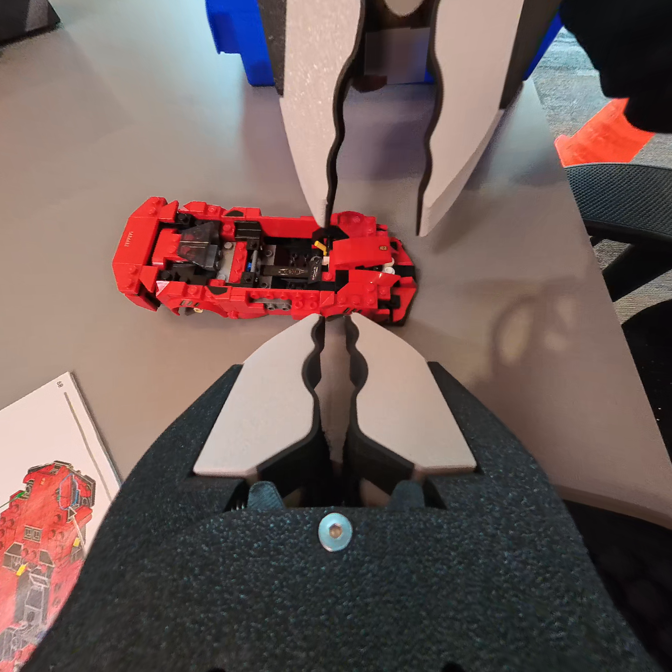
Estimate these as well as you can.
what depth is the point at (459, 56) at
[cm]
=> 9.8 cm.
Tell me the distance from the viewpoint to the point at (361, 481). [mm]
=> 146 mm.
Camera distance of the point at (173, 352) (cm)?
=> 16.8 cm.
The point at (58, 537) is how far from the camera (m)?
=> 0.133 m.
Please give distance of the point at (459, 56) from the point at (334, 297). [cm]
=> 10.4 cm.
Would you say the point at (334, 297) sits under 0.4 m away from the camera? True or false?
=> True.
